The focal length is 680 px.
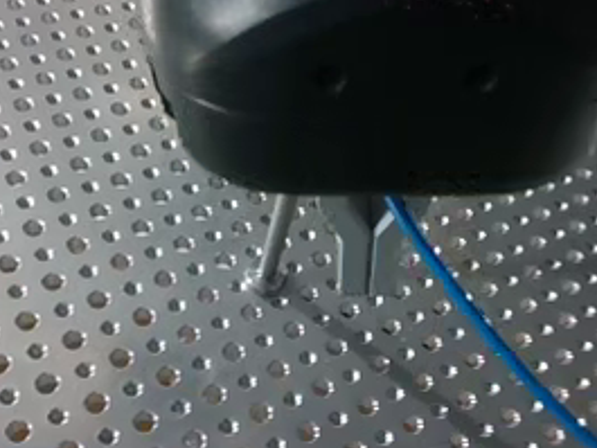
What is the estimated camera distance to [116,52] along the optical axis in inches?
14.50

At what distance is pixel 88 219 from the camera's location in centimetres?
30.8

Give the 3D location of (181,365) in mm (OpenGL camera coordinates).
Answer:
(-48, -58, -278)

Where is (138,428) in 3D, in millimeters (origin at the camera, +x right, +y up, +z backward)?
(-61, -79, -263)

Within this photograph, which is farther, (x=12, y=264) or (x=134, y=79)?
(x=134, y=79)

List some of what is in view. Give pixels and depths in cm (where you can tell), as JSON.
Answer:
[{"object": "blue cable", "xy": [519, 368]}, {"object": "thin upright post", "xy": [273, 251], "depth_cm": 28.5}]

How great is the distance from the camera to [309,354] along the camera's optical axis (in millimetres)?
292

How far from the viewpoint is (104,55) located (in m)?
0.366

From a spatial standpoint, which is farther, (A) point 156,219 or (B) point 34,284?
(A) point 156,219

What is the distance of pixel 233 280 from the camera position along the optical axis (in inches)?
12.00

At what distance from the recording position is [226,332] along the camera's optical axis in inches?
11.41

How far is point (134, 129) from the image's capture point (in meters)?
0.345

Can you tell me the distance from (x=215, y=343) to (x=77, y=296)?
0.060 m

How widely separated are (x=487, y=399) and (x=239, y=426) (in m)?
0.109

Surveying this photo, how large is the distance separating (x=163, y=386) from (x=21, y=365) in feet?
0.178

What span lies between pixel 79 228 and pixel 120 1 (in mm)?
153

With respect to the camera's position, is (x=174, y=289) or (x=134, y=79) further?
(x=134, y=79)

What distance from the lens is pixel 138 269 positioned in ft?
0.980
